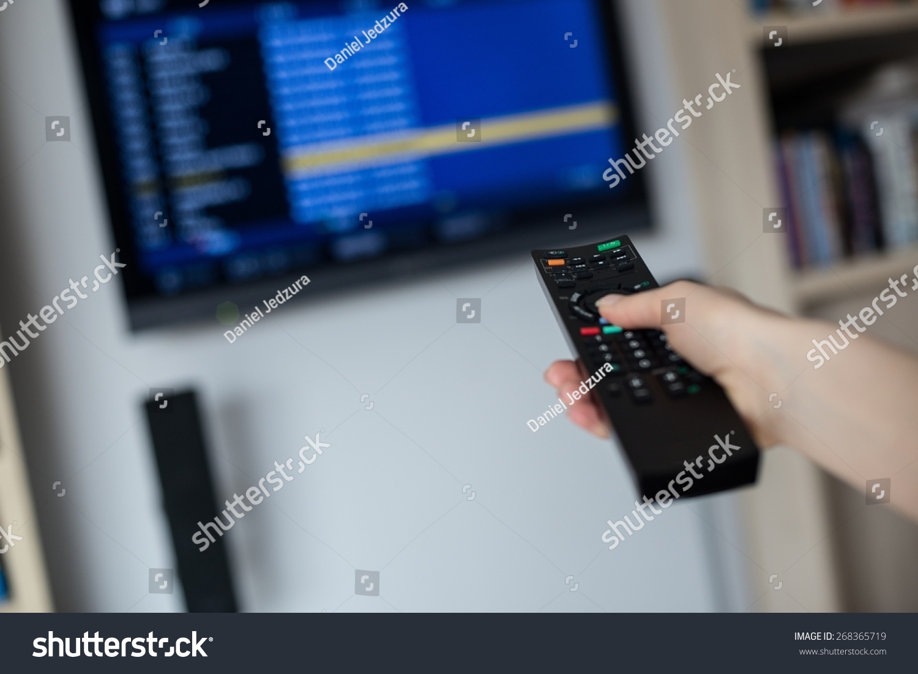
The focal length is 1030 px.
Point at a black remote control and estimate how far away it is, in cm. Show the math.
Position in the image: (646, 379)
Endpoints: (562, 251), (718, 490)
Apparent size = sqrt((718 - 562)**2 + (490 - 251)**2) = 285 px
Physical size ~ 12.8 cm
Distance = focal length * physical size / apparent size = 1030 * 12.8 / 285 = 46.3 cm
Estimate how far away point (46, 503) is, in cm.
62.5
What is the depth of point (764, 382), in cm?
49.9
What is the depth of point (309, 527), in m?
0.670
